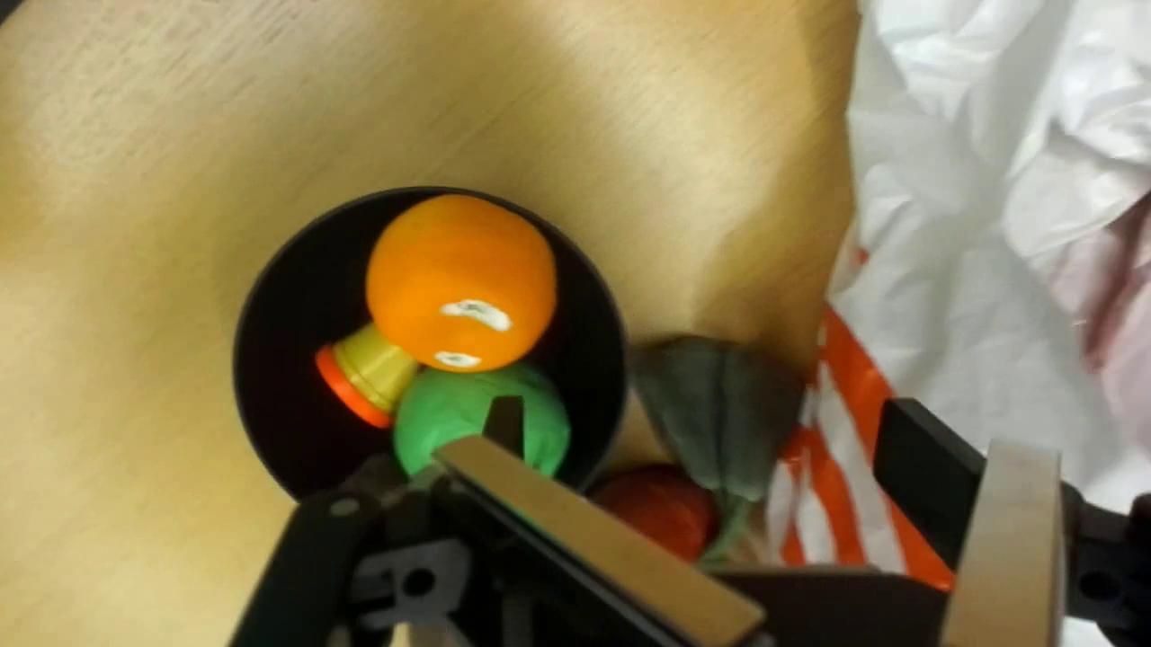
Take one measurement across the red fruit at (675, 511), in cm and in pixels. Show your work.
Actual size ≈ 6.6 cm
Opposite edges: (617, 472), (713, 537)
Size in the image = sqrt((713 - 617)^2 + (537 - 472)^2) = 116 px
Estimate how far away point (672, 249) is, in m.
0.352
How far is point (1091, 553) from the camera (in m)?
0.091
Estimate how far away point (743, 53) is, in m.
0.325
